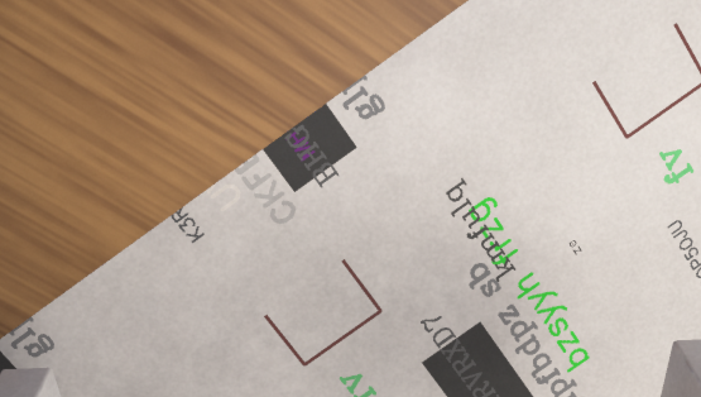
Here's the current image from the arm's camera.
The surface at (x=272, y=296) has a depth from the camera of 5 inches.
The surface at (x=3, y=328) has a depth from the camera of 5 inches.
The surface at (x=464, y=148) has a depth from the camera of 5 inches.
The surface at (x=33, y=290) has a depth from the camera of 5 inches.
